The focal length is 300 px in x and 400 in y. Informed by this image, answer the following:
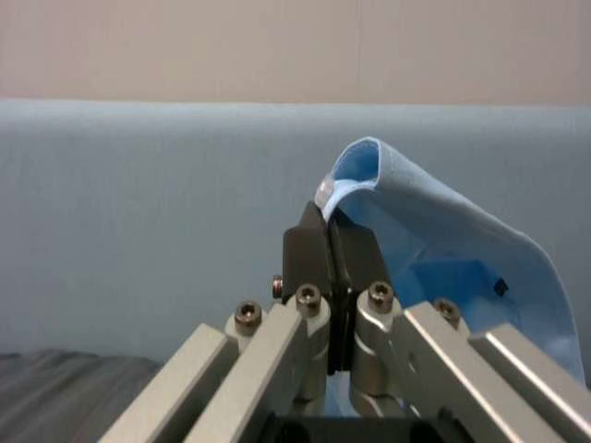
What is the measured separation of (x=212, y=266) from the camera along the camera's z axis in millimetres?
568

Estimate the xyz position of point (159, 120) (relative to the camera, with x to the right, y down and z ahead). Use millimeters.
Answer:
(-243, -141, 542)

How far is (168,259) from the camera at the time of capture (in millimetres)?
570

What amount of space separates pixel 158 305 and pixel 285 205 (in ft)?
0.969

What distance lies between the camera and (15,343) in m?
0.612

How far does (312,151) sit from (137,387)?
1.431 feet

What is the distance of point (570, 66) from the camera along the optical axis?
0.581m

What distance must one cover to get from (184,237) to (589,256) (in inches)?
29.10

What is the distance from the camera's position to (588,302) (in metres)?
0.552

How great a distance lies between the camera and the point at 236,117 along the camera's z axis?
0.536 meters

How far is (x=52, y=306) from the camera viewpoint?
600 millimetres

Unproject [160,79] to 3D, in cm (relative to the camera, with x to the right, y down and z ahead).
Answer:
(-27.2, -22.1, 61.0)

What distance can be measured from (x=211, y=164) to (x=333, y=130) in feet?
0.731

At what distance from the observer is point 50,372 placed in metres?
0.536

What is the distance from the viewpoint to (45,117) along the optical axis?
545mm

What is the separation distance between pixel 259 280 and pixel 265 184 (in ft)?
0.452

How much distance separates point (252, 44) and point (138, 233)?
35.3cm

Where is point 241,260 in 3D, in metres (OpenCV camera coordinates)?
(-0.097, 0.052, 0.563)
